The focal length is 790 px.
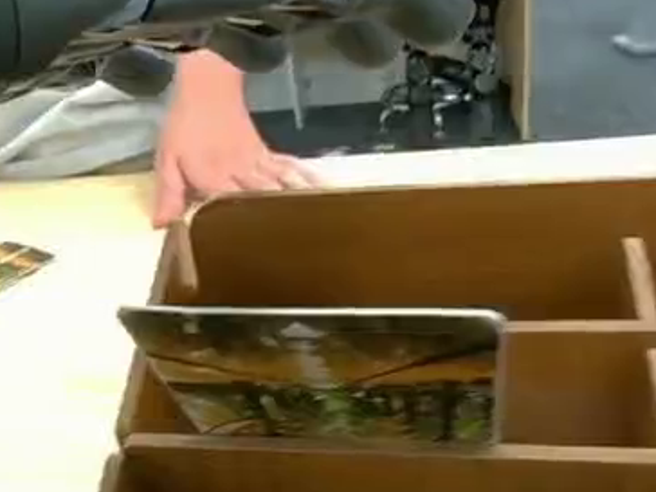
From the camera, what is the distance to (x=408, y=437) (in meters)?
0.113

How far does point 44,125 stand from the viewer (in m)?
0.511

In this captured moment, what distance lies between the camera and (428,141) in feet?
6.393

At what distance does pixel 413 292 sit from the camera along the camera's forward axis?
147mm

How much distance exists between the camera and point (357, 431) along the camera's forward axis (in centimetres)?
11.3

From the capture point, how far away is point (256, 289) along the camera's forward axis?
0.496 ft

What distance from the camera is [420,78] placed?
6.277 ft

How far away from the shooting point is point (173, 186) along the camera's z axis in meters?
0.427

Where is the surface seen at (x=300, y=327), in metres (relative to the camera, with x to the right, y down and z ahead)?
(-0.003, 0.009, 0.087)

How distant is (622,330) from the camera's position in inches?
4.69
